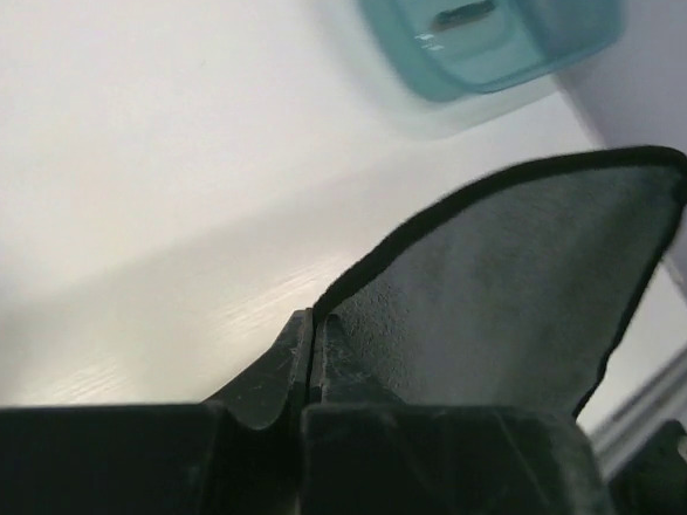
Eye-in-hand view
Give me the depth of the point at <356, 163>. 18.4 inches.
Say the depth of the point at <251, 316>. 15.1 inches.
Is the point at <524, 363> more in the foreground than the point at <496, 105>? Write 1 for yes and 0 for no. 1
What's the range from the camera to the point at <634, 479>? 18.1 inches.
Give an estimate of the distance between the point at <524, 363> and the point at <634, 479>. 12.6 inches.
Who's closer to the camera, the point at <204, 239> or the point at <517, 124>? The point at <204, 239>.
